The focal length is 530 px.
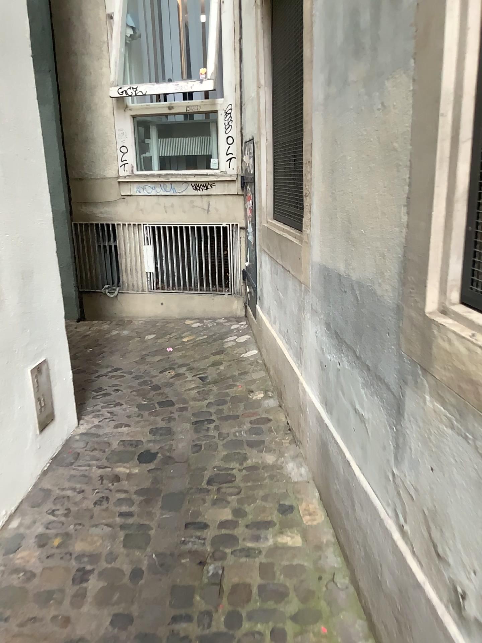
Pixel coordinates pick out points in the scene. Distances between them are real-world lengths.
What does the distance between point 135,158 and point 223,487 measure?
10.2ft

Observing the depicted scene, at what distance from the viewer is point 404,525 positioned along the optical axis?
4.27ft

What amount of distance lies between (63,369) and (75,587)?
1.08 m

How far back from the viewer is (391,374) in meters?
1.34

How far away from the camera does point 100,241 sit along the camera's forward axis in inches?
187

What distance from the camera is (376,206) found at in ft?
4.57

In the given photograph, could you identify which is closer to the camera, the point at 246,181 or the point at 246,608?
the point at 246,608

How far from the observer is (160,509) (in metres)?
2.14

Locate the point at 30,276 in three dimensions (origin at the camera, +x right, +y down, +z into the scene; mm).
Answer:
(-891, -162, 2266)

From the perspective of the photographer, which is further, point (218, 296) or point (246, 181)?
point (218, 296)

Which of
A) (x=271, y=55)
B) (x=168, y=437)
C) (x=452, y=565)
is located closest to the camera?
(x=452, y=565)

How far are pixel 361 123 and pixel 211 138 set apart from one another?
10.5ft

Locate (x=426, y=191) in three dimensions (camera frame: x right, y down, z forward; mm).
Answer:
(387, -256, 1105)

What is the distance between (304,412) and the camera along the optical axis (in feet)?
7.60

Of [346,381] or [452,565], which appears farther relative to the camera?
[346,381]

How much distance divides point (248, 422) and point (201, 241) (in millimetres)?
2083

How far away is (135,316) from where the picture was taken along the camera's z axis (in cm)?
476

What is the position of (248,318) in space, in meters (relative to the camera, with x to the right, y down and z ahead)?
(0.07, 0.04, 4.37)

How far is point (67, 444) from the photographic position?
2.61 m

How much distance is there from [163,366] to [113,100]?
87.9 inches

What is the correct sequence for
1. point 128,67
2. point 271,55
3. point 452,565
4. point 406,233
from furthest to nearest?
point 128,67
point 271,55
point 406,233
point 452,565

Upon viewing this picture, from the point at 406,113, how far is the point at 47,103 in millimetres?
3968

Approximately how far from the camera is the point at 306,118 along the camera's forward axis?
6.94ft
